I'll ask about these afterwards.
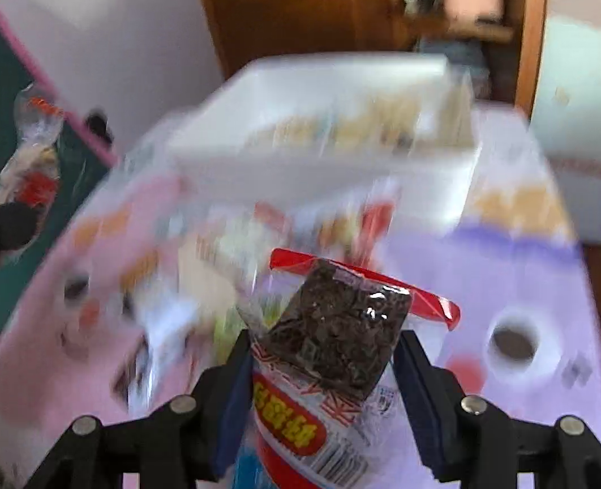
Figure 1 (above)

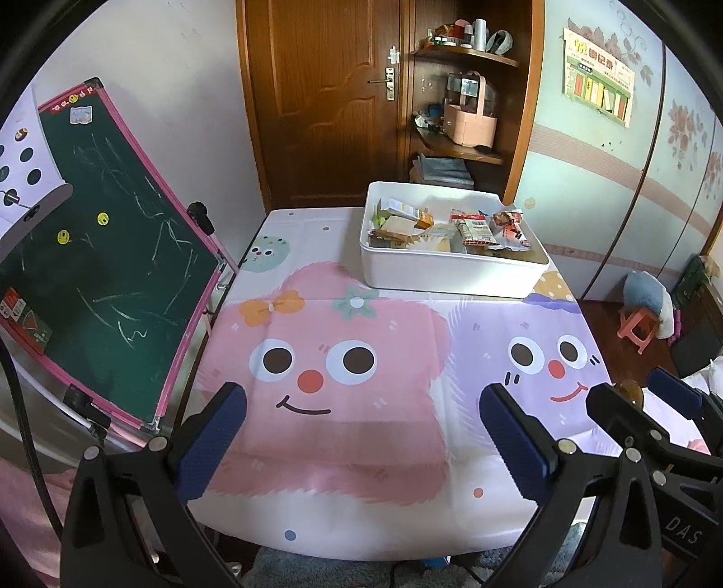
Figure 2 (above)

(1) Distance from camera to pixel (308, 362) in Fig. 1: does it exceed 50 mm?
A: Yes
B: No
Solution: A
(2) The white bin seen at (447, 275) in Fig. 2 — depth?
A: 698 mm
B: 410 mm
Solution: B
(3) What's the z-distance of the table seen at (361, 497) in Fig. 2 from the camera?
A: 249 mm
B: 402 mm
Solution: A
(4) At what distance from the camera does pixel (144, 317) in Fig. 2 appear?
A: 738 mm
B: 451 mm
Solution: B
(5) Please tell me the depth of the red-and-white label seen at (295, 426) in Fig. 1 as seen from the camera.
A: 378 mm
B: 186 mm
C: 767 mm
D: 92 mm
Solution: D
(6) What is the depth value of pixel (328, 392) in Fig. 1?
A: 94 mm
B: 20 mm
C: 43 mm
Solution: A
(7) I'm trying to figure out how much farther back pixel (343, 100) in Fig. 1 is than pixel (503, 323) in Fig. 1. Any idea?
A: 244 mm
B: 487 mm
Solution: A
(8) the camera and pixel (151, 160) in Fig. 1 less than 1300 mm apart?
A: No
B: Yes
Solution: B
